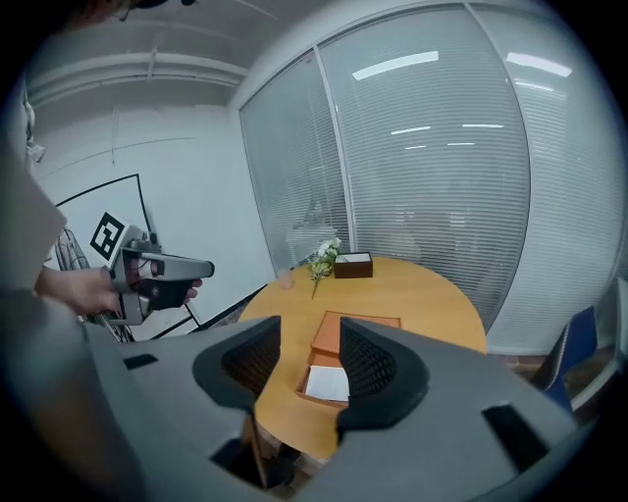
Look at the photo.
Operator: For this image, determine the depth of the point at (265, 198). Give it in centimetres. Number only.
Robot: 148.1
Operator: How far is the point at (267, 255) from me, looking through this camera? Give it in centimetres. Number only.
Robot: 189.0
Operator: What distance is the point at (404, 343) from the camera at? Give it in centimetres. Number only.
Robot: 5.4
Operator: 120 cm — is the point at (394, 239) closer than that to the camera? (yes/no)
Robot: yes
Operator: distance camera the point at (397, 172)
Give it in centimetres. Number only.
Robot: 72.3
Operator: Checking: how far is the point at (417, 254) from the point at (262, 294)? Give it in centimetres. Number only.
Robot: 95.3
